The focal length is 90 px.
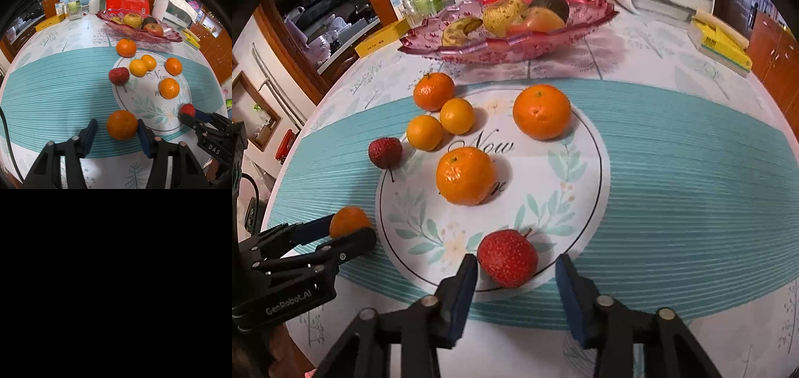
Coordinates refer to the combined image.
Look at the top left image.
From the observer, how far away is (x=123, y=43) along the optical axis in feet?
0.52

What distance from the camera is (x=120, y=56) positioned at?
186mm

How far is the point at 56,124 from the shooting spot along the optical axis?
4.60 inches

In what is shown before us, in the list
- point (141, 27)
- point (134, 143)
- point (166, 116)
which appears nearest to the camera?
point (134, 143)

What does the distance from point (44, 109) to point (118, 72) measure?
145mm

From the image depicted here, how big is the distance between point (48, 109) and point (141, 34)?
0.23 meters

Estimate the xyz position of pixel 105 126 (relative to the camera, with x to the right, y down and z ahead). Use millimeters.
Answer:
(-14, 41, 127)

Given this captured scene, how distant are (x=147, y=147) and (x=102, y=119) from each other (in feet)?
0.26

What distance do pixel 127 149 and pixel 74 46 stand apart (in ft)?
0.86

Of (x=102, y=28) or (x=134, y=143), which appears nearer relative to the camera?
(x=134, y=143)

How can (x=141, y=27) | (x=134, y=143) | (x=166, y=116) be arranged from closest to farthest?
(x=134, y=143)
(x=166, y=116)
(x=141, y=27)

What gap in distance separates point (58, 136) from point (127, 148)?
10.8 centimetres

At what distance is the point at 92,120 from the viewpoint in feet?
0.35

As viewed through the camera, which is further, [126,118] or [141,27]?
[141,27]

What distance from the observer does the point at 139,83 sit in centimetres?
16.2

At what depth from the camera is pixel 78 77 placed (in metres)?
0.15

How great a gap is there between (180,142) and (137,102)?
0.10 metres

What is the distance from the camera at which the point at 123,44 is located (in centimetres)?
15.9

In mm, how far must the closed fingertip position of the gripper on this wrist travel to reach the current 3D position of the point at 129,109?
31

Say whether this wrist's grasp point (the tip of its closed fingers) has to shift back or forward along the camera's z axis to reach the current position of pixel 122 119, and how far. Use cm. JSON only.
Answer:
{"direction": "back", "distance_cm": 3.3}

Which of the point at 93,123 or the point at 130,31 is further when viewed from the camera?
the point at 130,31

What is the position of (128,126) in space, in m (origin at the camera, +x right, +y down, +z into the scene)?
(0.015, 0.031, 0.095)

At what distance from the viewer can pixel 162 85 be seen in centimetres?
14.3

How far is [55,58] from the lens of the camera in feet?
0.56

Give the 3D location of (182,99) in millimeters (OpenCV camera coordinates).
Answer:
(154, 2, 162)

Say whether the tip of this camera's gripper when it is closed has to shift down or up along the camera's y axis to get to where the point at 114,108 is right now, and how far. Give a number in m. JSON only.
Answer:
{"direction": "up", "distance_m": 0.020}

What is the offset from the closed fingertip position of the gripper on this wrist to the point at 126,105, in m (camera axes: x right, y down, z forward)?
(0.019, -0.024, 0.012)
